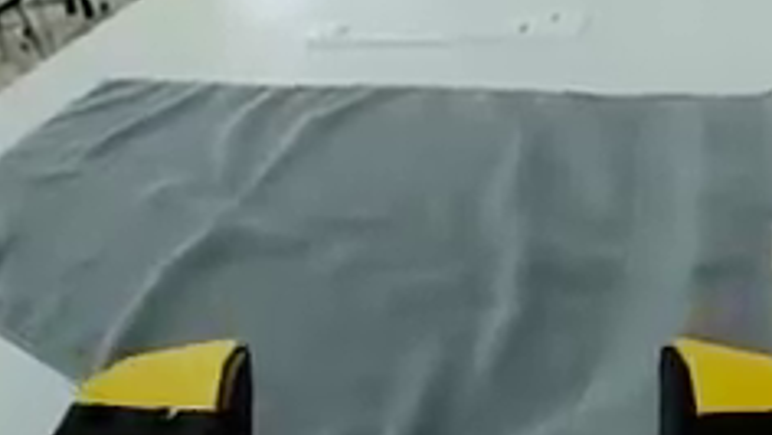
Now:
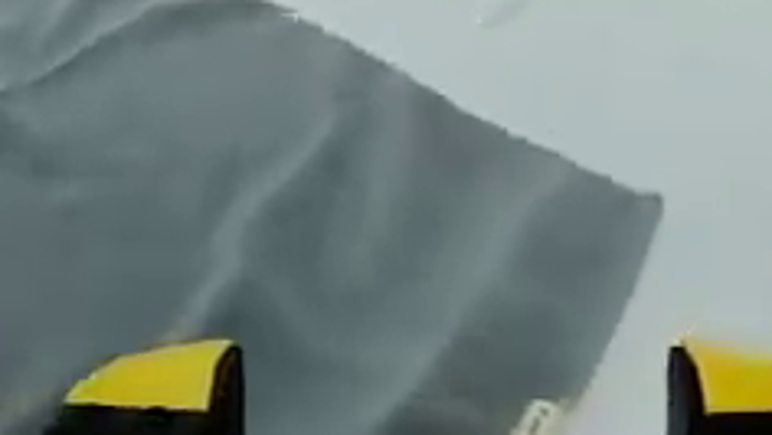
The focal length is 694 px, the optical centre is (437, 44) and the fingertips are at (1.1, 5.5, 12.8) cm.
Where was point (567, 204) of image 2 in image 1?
[718, 120]
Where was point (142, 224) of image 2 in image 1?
[413, 252]
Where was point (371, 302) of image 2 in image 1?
[628, 222]
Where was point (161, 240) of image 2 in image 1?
[438, 255]
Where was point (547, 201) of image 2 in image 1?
[705, 123]
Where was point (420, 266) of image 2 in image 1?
[646, 189]
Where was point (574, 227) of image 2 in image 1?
[731, 130]
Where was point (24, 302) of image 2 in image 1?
[350, 342]
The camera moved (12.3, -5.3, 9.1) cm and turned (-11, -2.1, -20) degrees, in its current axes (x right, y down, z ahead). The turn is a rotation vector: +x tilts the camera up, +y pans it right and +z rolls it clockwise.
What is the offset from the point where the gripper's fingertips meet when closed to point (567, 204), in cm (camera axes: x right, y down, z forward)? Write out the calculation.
Same point in image 1: (718, 120)
Lens distortion: too large to triangulate
Depth by eye: about 35.4 cm
Right of the camera: about 6.8 cm
Down from the camera: about 8.4 cm
From the fingertips = (right, down, depth) - fingertips = (6.8, 8.4, 35.4) - (1.1, 5.5, 12.8) = (5.7, 2.9, 22.6) cm
Would closing now pinch that exact spot? no
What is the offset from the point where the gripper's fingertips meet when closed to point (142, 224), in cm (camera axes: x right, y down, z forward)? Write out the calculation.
Same point in image 1: (413, 252)
Lens distortion: too large to triangulate
Depth by eye: about 31.6 cm
Right of the camera: about -14.8 cm
Down from the camera: about 9.0 cm
From the fingertips = (right, down, depth) - fingertips = (-14.8, 9.0, 31.6) - (1.1, 5.5, 12.8) = (-15.9, 3.5, 18.8) cm
Would closing now pinch that exact spot? no
